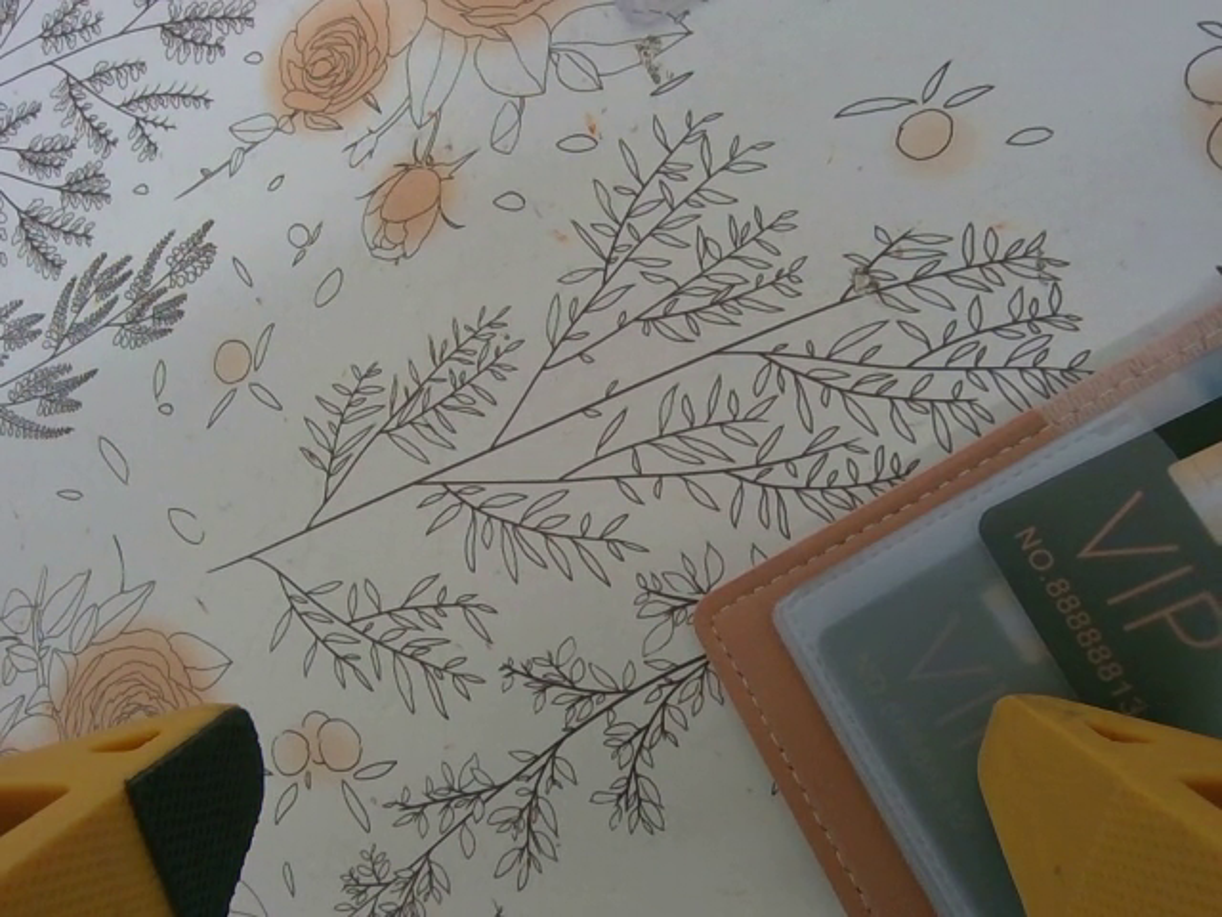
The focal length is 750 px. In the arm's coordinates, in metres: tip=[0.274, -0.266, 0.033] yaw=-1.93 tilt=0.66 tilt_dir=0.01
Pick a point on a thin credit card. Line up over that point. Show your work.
Thin credit card: pixel (1110, 553)
Going straight down, the gripper lands at: (663, 705)
Offset right in the picture ≈ 0.060 m
Offset up in the picture ≈ 0.022 m
Picture right, in the arm's axes = (cos(yaw), sin(yaw)) = (cos(-1.93), sin(-1.93)) = (-0.352, -0.936)
Picture up, in the arm's axes = (-sin(yaw), cos(yaw)) = (0.936, -0.352)
Move = offset right × picture right + offset up × picture up = 0.060 × (-0.352, -0.936) + 0.022 × (0.936, -0.352) = (-0.001, -0.064) m
Goal = tip + move = (0.274, -0.266) + (-0.001, -0.064) = (0.273, -0.330) m
Distance to move = √((-0.001)² + (-0.064)²) = 0.064 m
Lined up before moving (within 0.02 m)? 0.064 ≥ 0.02, so no
